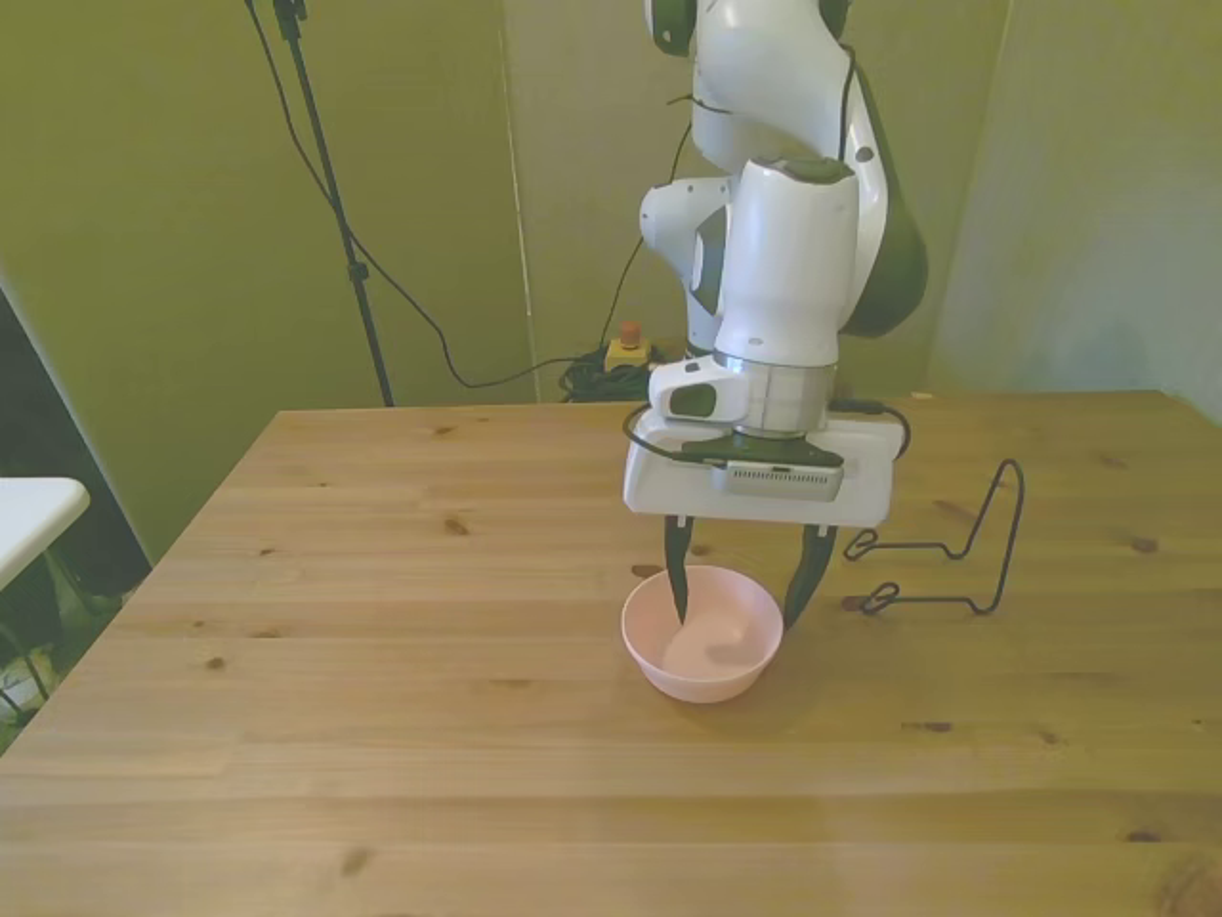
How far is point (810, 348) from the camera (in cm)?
49.6
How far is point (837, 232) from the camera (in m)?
0.47
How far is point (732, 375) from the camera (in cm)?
51.1
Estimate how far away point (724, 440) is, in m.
0.54
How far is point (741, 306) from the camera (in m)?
0.50
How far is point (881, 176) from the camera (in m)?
0.60
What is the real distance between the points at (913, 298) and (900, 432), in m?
0.10
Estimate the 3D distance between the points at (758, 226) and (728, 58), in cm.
25.0
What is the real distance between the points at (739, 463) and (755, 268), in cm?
14.1
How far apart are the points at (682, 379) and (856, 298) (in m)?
0.15
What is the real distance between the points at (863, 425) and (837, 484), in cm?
4.7
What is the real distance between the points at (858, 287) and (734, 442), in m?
0.15
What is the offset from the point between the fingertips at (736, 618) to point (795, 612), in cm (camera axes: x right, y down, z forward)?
4.4, -0.8, -1.5
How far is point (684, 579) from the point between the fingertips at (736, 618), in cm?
6.1
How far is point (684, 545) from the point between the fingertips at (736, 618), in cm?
8.4
